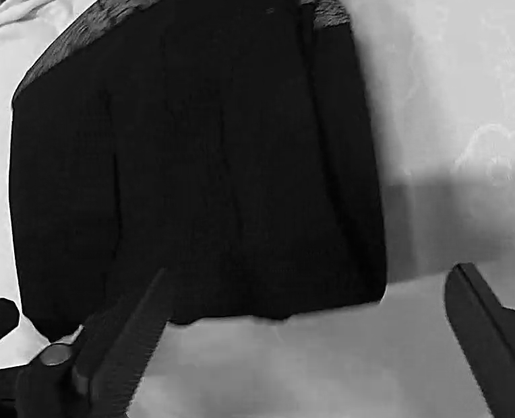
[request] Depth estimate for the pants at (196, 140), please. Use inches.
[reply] Roughly 7.2 inches
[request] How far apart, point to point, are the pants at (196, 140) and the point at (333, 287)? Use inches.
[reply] Roughly 3.4 inches
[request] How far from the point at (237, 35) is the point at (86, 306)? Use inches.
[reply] Roughly 6.8 inches
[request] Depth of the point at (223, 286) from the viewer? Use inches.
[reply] Roughly 7.0 inches
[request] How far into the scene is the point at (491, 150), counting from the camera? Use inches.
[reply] Roughly 7.0 inches
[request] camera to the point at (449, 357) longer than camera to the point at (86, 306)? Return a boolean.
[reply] False
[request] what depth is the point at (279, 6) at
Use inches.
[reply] Roughly 6.4 inches
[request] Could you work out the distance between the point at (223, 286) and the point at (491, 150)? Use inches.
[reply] Roughly 5.6 inches
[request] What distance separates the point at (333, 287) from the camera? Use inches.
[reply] Roughly 6.1 inches
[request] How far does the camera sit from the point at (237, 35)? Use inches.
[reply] Roughly 6.7 inches
